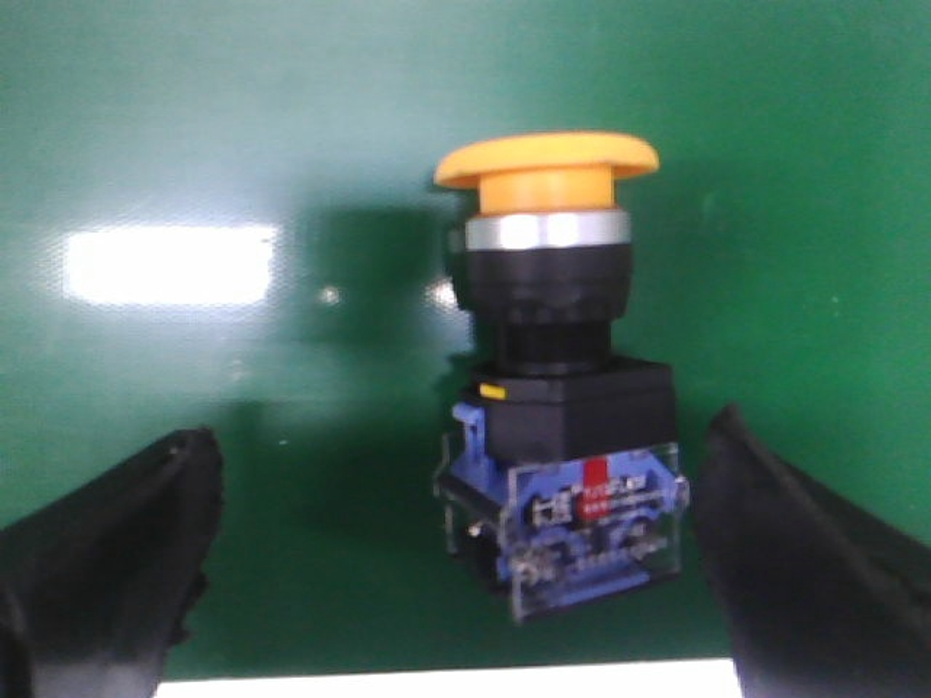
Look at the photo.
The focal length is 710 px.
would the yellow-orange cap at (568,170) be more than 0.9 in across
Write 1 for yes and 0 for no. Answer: 0
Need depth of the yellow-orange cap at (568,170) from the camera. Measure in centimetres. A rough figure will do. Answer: 12 cm
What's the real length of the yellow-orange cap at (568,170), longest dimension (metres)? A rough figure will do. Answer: 0.04 m
